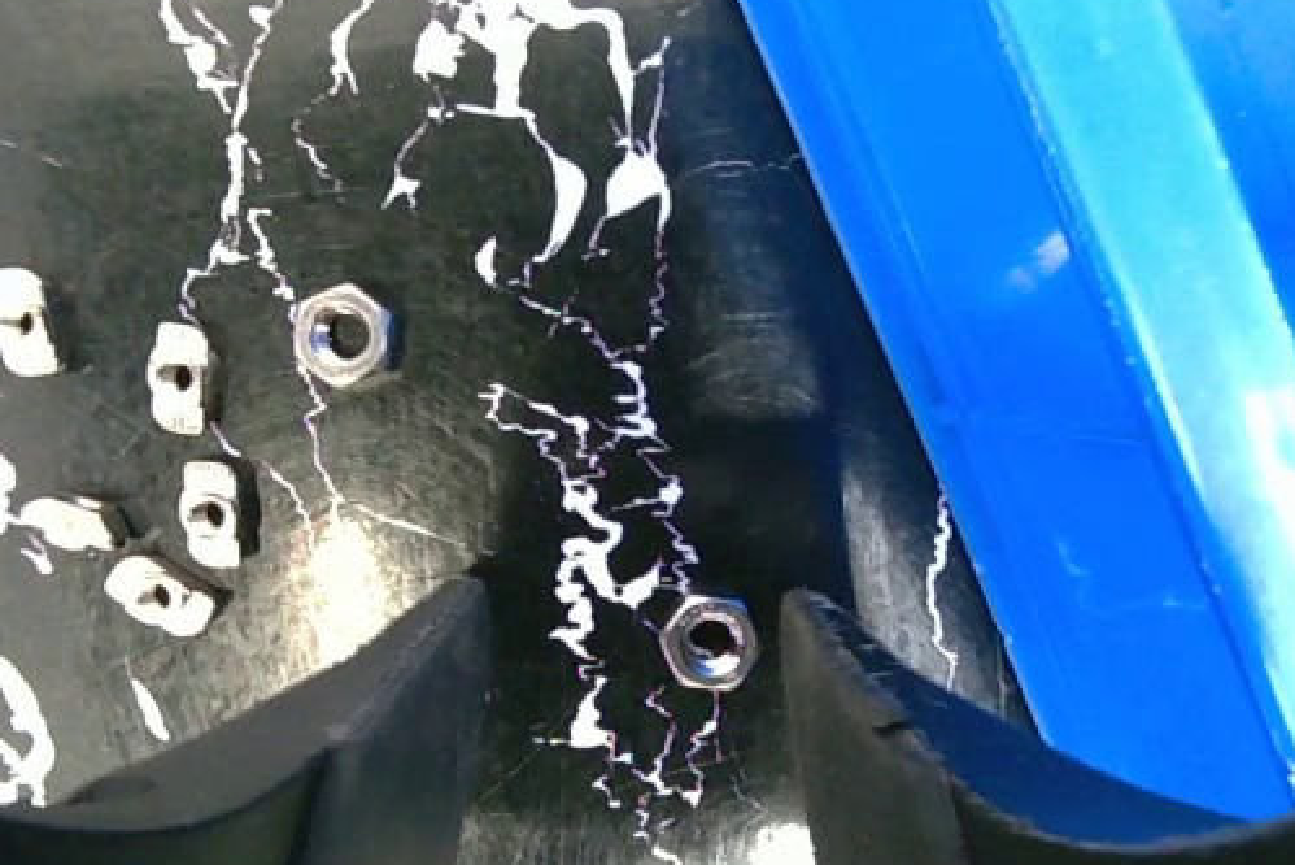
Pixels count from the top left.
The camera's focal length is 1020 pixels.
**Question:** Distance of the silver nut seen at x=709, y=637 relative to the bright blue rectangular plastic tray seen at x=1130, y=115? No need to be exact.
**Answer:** It comes to 95 millimeters.

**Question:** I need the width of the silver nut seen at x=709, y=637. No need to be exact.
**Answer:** Probably around 14 millimeters.

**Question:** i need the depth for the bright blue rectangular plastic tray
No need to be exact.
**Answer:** 79 millimeters.

